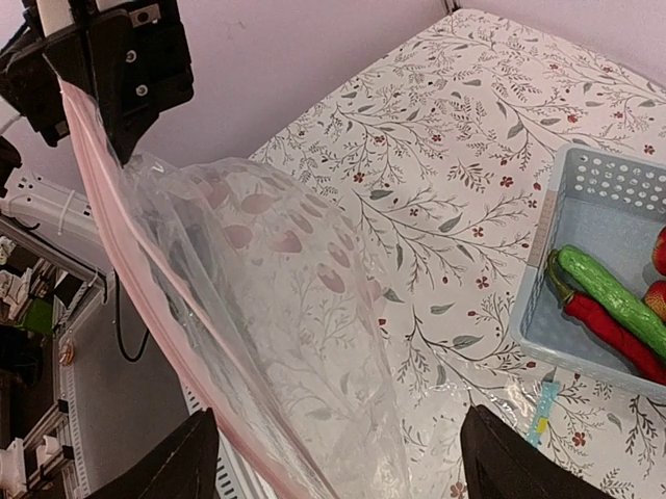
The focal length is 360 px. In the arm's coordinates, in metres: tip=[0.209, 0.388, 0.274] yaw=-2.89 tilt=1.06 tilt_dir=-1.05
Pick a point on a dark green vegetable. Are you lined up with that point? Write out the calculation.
Dark green vegetable: pixel (597, 281)
Where the gripper would land, going straight down: (455, 432)
Error right in the picture ~ 0.162 m
Error up in the picture ~ 0.107 m
Picture right, in the arm's axes = (cos(yaw), sin(yaw)) = (cos(-2.89), sin(-2.89)) = (-0.969, -0.249)
Picture up, in the arm's axes = (-sin(yaw), cos(yaw)) = (0.249, -0.969)
Move = error right * picture right + error up * picture up = 0.162 * (-0.969, -0.249) + 0.107 * (0.249, -0.969) = (-0.130, -0.144) m
Target = tip + move = (0.209, 0.388) + (-0.130, -0.144) = (0.079, 0.244) m
Length of the move = sqrt((-0.130)**2 + (-0.144)**2) = 0.194 m
Lined up (within 0.02 m)? 0.194 >= 0.02, so no
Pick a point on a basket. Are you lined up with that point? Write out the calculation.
Basket: pixel (605, 205)
Where the gripper would land, going straight down: (455, 432)
Error right in the picture ~ 0.214 m
Error up in the picture ~ 0.199 m
Picture right, in the arm's axes = (cos(yaw), sin(yaw)) = (cos(-2.89), sin(-2.89)) = (-0.969, -0.249)
Picture up, in the arm's axes = (-sin(yaw), cos(yaw)) = (0.249, -0.969)
Move = error right * picture right + error up * picture up = 0.214 * (-0.969, -0.249) + 0.199 * (0.249, -0.969) = (-0.158, -0.246) m
Target = tip + move = (0.209, 0.388) + (-0.158, -0.246) = (0.051, 0.142) m
Length of the move = sqrt((-0.158)**2 + (-0.246)**2) = 0.292 m
Lined up (within 0.02 m)? 0.292 >= 0.02, so no
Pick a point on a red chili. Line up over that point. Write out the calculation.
Red chili: pixel (581, 307)
Where the gripper would land, going straight down: (455, 432)
Error right in the picture ~ 0.141 m
Error up in the picture ~ 0.091 m
Picture right, in the arm's axes = (cos(yaw), sin(yaw)) = (cos(-2.89), sin(-2.89)) = (-0.969, -0.249)
Picture up, in the arm's axes = (-sin(yaw), cos(yaw)) = (0.249, -0.969)
Move = error right * picture right + error up * picture up = 0.141 * (-0.969, -0.249) + 0.091 * (0.249, -0.969) = (-0.114, -0.123) m
Target = tip + move = (0.209, 0.388) + (-0.114, -0.123) = (0.095, 0.265) m
Length of the move = sqrt((-0.114)**2 + (-0.123)**2) = 0.168 m
Already lined up (within 0.02 m)? 0.168 >= 0.02, so no
